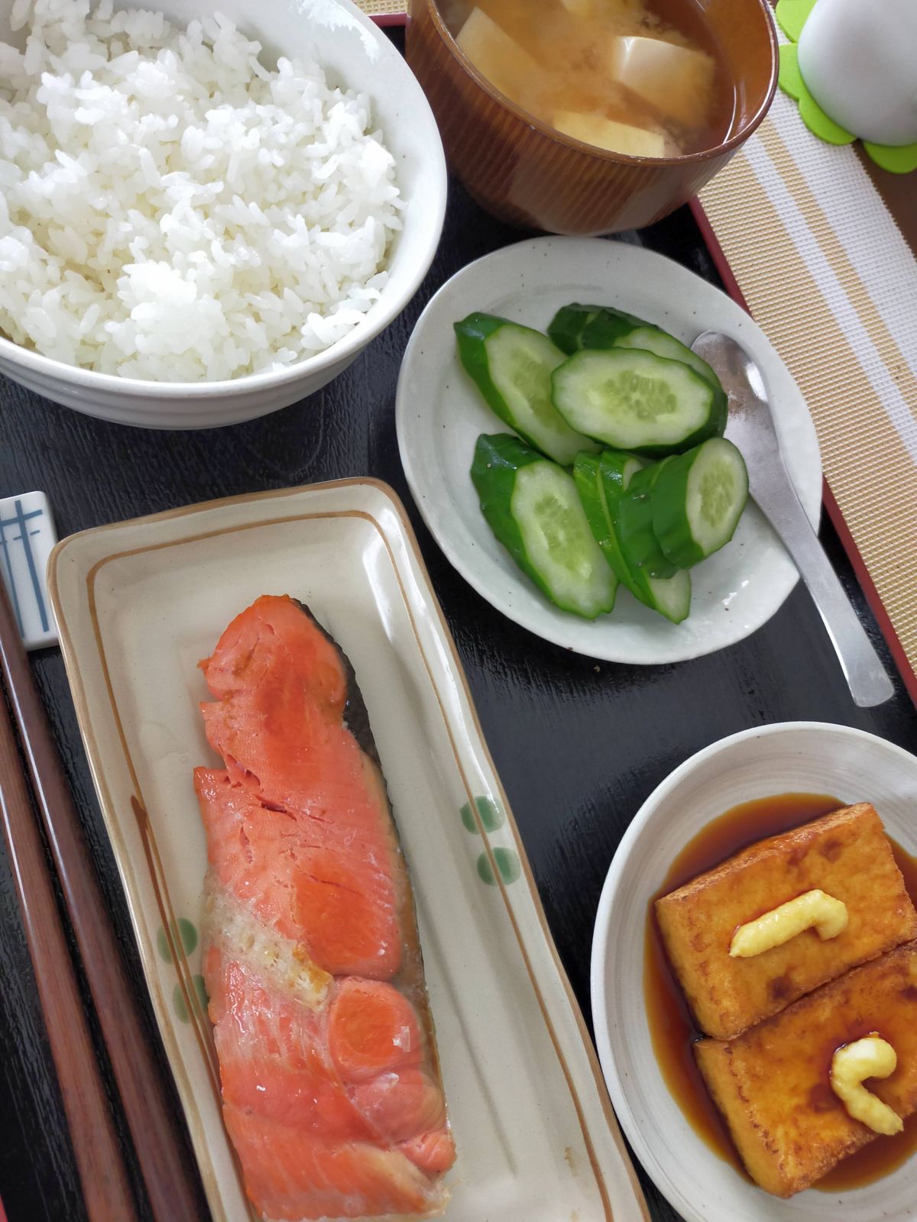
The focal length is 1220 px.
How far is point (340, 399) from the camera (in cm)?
36.1
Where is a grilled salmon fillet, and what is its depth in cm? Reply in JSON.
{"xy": [312, 939], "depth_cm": 30.4}
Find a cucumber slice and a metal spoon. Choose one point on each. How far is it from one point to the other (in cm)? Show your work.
Cucumber slice: at (542, 523), depth: about 34.7 cm
Metal spoon: at (790, 515), depth: about 37.0 cm
Difference in the image plane: about 7.7 cm
Depth difference = 37.0 - 34.7 = 2.3 cm
Straight-line distance = sqrt(difference in the image plane^2 + depth difference^2) = sqrt(7.7^2 + 2.3^2) = 8.0 cm
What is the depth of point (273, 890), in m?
0.306
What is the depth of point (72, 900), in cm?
28.6
